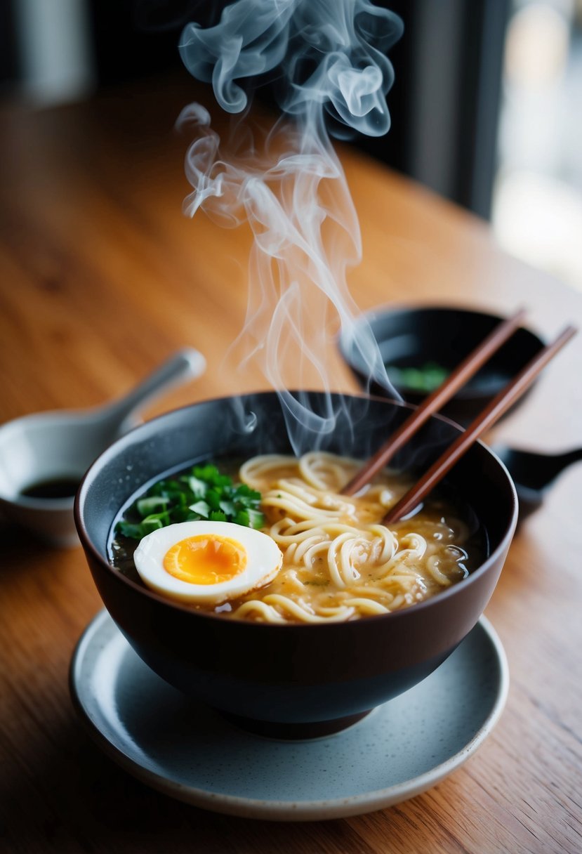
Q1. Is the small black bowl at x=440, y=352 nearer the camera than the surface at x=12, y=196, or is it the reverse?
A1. small black bowl at x=440, y=352

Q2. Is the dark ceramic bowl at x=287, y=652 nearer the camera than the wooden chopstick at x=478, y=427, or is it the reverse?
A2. dark ceramic bowl

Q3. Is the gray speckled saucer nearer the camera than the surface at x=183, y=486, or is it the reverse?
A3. gray speckled saucer

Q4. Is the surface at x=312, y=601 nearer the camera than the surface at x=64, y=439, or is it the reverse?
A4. surface at x=312, y=601

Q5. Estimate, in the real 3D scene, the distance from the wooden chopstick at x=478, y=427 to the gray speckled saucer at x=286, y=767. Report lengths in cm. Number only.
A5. 15.4

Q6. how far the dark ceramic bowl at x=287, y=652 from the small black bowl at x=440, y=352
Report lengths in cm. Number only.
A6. 34.7

